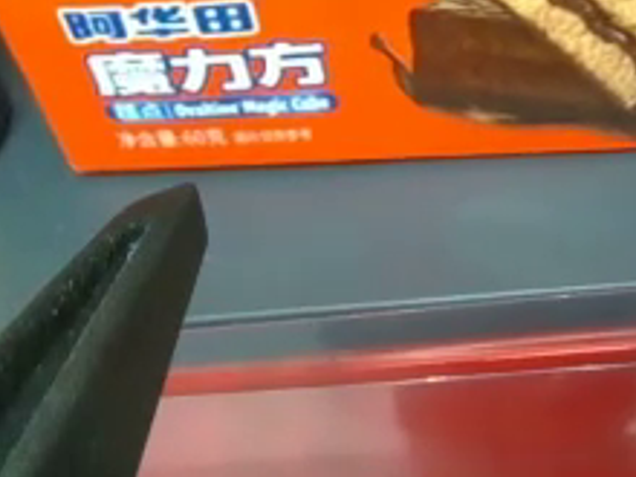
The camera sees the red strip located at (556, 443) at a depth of 0.171 meters.
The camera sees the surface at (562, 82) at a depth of 0.182 meters.
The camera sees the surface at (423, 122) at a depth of 0.194 meters.
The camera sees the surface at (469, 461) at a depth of 0.175 meters.
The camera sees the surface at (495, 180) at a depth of 0.194 meters.
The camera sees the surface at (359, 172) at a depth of 0.203 meters.
